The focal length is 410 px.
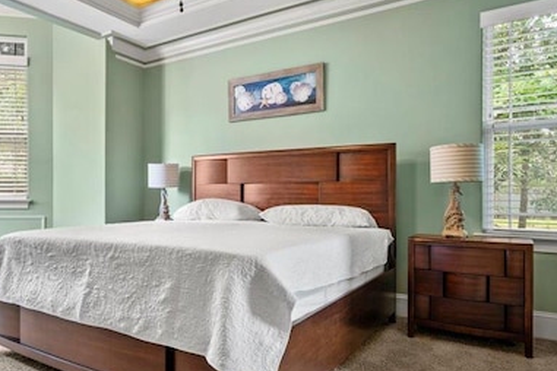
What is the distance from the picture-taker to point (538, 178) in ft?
10.5

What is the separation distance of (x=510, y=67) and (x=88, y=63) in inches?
162

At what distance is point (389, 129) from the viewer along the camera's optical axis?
366cm

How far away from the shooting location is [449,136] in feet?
11.3

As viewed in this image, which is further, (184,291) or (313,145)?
(313,145)

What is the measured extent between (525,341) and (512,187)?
3.68 ft

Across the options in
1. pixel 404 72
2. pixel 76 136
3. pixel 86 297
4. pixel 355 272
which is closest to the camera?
pixel 86 297

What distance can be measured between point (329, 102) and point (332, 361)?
2.43 metres

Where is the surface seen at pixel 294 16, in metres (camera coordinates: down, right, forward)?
(-1.60, 0.12, 4.05)

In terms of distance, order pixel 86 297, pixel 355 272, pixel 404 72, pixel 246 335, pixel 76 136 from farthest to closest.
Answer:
pixel 76 136 > pixel 404 72 > pixel 355 272 > pixel 86 297 > pixel 246 335

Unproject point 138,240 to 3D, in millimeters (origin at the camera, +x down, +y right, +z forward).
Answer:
(276, -708, 1937)

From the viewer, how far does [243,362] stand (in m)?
1.47

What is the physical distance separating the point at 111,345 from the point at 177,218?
6.55 ft

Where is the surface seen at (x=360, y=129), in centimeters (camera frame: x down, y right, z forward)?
(-49, 69, 378)

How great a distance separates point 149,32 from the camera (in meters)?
4.40

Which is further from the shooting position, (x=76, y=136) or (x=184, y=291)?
(x=76, y=136)

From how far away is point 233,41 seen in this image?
4421 millimetres

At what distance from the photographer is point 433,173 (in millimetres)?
3066

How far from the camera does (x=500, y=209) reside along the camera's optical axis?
328 centimetres

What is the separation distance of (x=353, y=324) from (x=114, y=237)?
1494 millimetres

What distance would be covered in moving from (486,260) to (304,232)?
1.22 m

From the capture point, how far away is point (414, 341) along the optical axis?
2.89 meters

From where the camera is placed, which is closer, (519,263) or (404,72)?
(519,263)
